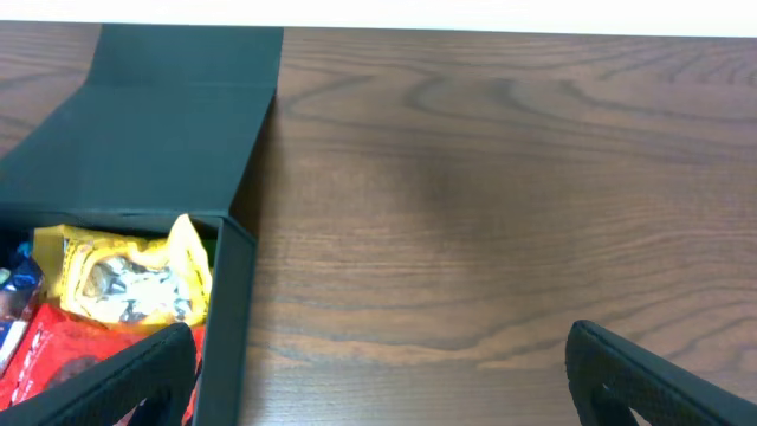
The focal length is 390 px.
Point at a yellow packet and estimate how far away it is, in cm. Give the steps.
Pixel: (130, 282)
Endpoints: (119, 235), (127, 327)
Apparent size = sqrt((127 - 119)^2 + (327 - 235)^2) = 92 px
Actual size ≈ 6.9 cm
Distance from the camera = focal length * actual size / apparent size = 390 * 6.9 / 92 = 29.2 cm
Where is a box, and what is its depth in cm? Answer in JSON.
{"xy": [133, 160], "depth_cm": 31.1}
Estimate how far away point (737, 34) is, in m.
0.43
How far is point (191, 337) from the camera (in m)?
0.10
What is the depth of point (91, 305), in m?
0.28
